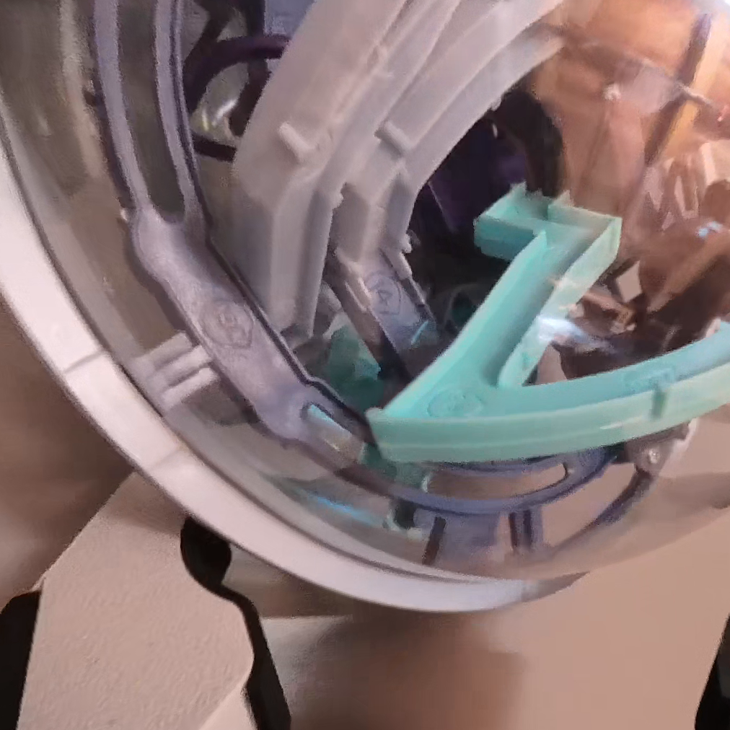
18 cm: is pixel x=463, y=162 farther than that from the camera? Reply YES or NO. NO
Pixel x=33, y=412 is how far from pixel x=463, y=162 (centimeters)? About 12.7 cm, straight-line.
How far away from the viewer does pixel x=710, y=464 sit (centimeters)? It's 7.3 cm away.
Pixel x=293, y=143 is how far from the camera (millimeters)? About 81 mm.
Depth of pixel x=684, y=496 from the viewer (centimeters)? Pixel x=684, y=496 sits about 7.7 cm away.
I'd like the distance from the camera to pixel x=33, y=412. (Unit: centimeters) Estimated at 15.6 cm.
